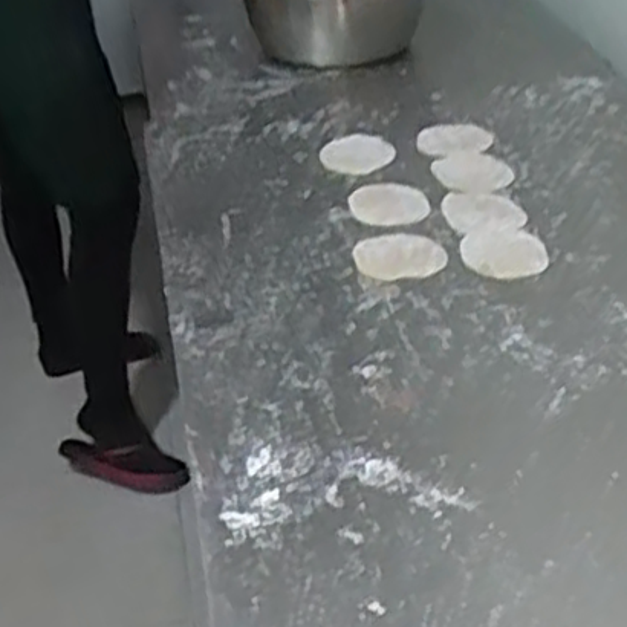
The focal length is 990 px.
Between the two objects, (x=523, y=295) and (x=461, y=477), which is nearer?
(x=461, y=477)

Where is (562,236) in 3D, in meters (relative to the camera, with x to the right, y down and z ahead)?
(0.238, -0.074, 0.946)

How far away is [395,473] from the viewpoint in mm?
708

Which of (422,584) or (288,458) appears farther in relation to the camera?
(288,458)

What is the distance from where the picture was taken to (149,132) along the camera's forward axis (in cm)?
111.4

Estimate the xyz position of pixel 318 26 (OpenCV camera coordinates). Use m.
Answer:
(0.007, -0.344, 1.209)

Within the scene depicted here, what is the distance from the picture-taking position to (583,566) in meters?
0.63

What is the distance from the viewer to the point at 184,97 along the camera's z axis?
1121 mm

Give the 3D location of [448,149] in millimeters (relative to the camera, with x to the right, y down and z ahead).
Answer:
(146, -177, 1076)

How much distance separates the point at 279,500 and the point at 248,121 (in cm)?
56.8

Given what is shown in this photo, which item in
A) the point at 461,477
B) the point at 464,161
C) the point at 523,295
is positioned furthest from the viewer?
the point at 464,161

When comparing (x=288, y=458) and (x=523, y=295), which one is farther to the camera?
(x=523, y=295)

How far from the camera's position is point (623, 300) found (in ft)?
2.81

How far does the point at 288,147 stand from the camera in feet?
3.65

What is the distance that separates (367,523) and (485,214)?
40.5 cm

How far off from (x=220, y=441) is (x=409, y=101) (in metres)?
0.55

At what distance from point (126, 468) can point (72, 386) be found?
10.13 inches

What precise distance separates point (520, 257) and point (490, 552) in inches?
13.76

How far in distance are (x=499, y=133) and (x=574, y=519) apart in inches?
21.87

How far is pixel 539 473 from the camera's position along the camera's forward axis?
2.298ft

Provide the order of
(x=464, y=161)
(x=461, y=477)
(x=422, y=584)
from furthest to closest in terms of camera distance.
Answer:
(x=464, y=161) → (x=461, y=477) → (x=422, y=584)

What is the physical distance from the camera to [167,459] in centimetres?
180.1

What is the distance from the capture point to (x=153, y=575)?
5.544 ft
